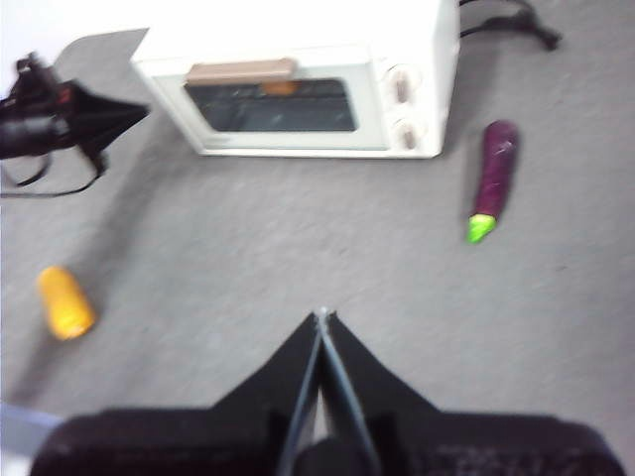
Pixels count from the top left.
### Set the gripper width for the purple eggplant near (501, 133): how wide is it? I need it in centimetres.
3 centimetres

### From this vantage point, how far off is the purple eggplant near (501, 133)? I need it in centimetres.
55 centimetres

